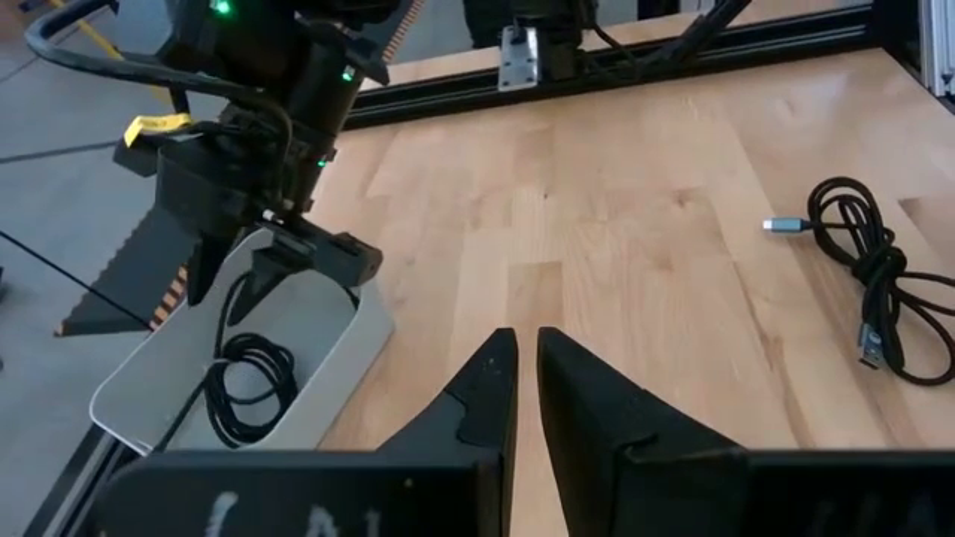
The distance separating the knot from the fingertips is 348 mm.
